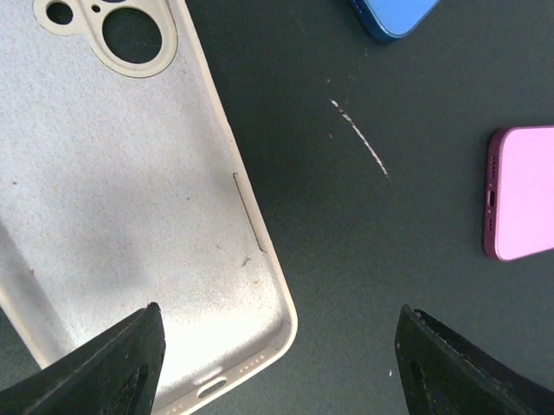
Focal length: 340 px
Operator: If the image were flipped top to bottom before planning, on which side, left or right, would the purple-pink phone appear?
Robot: Right.
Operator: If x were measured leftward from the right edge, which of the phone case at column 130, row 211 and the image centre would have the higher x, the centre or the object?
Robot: The object.
